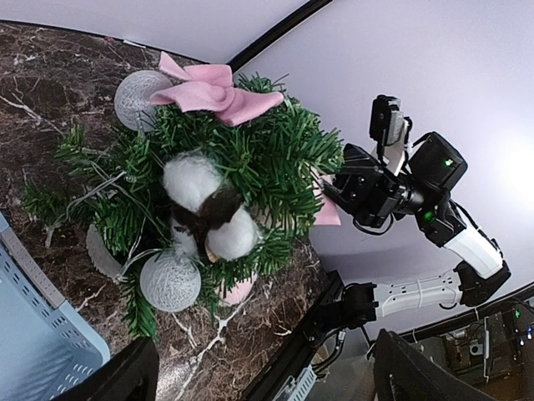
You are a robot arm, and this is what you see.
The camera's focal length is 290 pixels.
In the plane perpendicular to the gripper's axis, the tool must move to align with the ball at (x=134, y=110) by 94 millimetres to the left and 71 millimetres up.
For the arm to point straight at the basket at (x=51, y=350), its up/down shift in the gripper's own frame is 141 millimetres down.
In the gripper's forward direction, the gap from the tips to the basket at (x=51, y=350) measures 69 millimetres.
